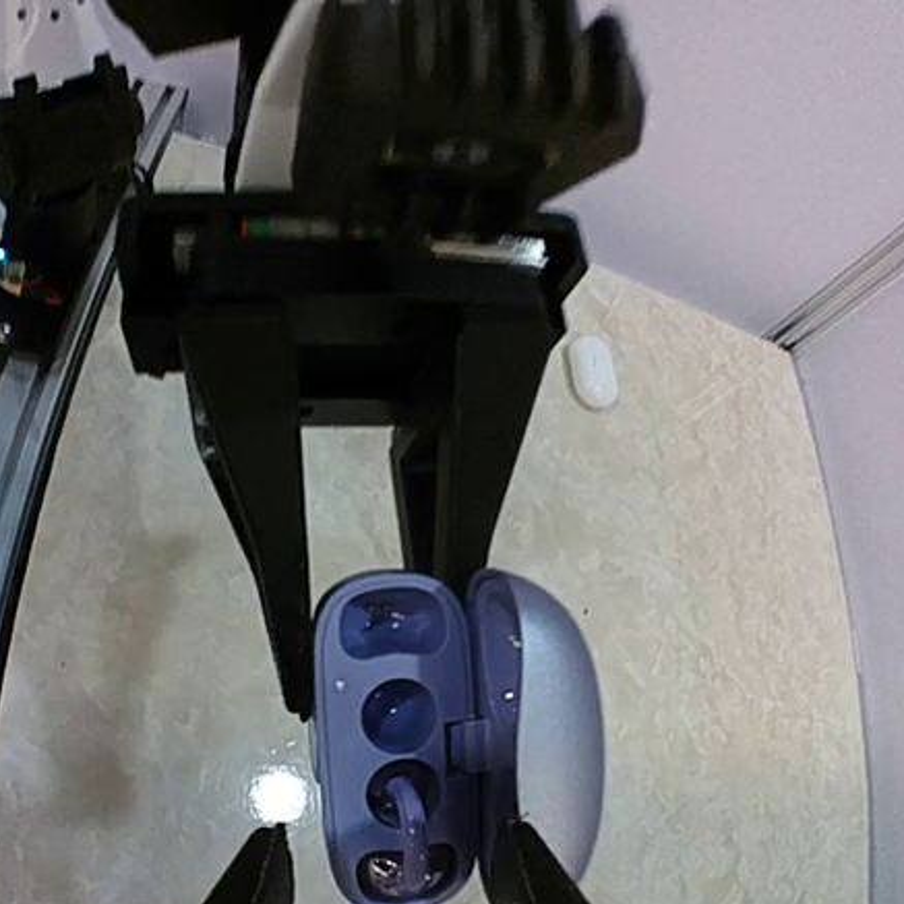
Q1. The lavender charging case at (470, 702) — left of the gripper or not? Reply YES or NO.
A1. NO

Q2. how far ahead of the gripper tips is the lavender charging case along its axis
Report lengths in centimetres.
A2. 2.9 cm

